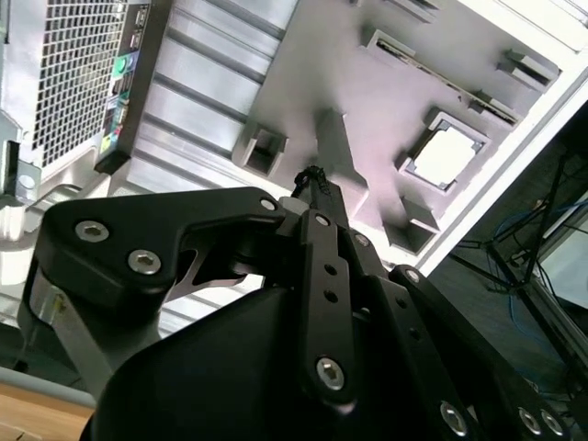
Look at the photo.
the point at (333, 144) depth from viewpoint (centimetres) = 26.8
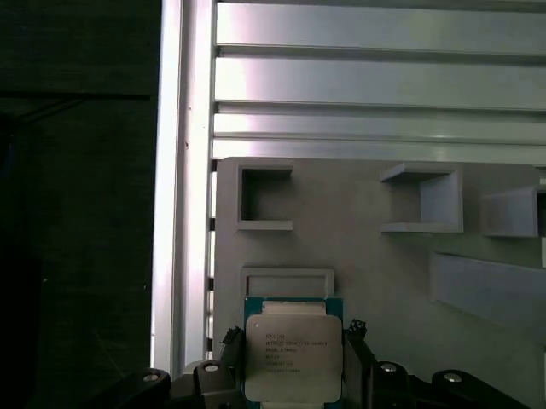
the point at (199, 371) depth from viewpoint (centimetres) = 10.8
